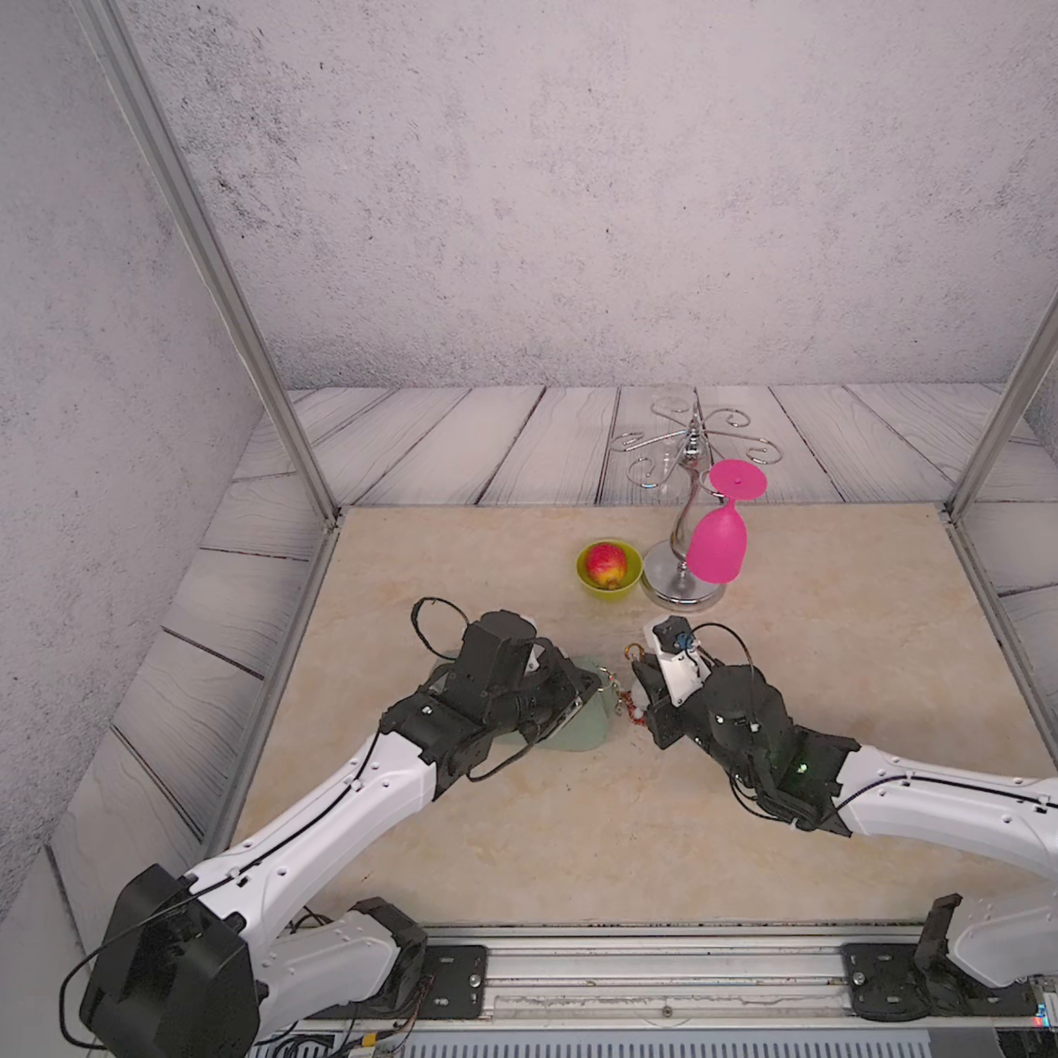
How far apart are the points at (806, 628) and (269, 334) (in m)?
0.947
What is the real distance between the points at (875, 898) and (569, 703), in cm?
46.0
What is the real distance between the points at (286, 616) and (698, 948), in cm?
82.1
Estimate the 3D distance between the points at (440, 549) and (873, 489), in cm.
80.8
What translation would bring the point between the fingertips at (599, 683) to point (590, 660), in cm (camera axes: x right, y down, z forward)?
-1.1, -2.7, 0.5
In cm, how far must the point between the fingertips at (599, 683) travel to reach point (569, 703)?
10.7
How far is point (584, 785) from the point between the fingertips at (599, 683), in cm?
18.2
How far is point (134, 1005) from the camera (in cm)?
41.8
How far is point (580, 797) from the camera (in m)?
0.894
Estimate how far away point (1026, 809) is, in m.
0.473
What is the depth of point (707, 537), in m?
0.924
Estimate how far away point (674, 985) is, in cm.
75.7
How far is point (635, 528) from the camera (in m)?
1.204
